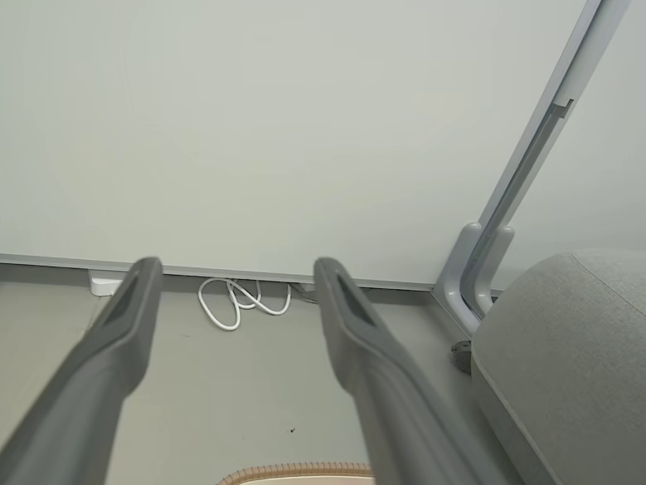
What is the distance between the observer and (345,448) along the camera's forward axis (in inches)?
24.69

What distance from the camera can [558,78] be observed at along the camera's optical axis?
2.490 ft

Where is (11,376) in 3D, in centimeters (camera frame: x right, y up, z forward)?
(-47.5, -20.8, 54.3)

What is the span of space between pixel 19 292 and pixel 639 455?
0.93m

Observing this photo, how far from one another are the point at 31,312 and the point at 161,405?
313 mm

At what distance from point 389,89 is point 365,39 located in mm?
91

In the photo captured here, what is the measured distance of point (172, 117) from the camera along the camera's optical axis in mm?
613

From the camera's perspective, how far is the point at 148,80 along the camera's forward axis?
57.4 centimetres

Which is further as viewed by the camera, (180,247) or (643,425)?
(180,247)

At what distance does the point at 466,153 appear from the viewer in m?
0.79

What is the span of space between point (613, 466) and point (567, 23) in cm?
64.2

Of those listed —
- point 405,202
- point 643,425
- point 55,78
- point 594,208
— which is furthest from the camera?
point 594,208

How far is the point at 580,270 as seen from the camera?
1.957 feet

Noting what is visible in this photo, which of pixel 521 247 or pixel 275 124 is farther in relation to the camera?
pixel 521 247

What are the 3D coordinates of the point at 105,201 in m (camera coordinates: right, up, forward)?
(-0.376, 0.072, 0.652)

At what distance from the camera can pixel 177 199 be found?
0.69 m

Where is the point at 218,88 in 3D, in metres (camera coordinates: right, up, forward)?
(-0.161, 0.240, 0.610)

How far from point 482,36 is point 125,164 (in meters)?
0.61

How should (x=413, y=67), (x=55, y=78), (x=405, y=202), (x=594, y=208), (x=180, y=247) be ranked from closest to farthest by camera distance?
(x=55, y=78) → (x=413, y=67) → (x=180, y=247) → (x=405, y=202) → (x=594, y=208)

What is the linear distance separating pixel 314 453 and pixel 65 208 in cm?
57.3

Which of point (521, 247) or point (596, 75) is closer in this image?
point (596, 75)

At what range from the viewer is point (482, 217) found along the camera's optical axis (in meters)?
0.89

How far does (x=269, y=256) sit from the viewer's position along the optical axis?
80.3cm
